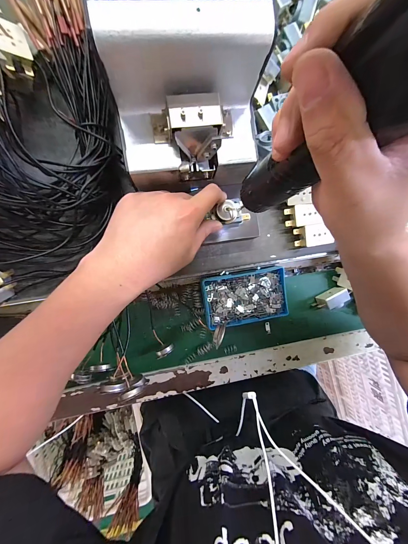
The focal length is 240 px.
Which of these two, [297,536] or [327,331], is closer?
[297,536]

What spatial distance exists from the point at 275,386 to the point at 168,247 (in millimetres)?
293

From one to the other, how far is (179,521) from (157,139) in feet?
1.10

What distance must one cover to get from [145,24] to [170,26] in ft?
0.05

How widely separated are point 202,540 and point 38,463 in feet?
2.81

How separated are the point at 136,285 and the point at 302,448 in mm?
244

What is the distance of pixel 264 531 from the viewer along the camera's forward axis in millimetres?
178

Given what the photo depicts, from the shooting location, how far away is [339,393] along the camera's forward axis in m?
0.81

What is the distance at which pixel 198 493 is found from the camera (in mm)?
216

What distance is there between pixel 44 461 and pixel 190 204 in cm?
98.4

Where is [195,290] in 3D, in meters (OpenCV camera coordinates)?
(-0.011, 0.026, 0.338)

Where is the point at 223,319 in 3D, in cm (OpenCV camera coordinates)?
(2.7, 6.7, 33.2)

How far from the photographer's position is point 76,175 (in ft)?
0.84

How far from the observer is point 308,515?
0.607 ft

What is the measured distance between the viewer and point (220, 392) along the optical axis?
1.192 feet

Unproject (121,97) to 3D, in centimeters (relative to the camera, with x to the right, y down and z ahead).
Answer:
(-7.0, -14.9, 21.6)

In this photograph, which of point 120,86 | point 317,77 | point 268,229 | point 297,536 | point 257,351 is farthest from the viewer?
point 257,351

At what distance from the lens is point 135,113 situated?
229mm

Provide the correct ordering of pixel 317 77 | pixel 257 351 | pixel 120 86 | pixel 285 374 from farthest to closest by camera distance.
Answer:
pixel 285 374 > pixel 257 351 > pixel 120 86 > pixel 317 77

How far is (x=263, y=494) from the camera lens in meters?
0.21

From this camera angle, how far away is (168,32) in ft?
0.56

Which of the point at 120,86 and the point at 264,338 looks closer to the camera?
the point at 120,86

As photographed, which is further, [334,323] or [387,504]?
[334,323]
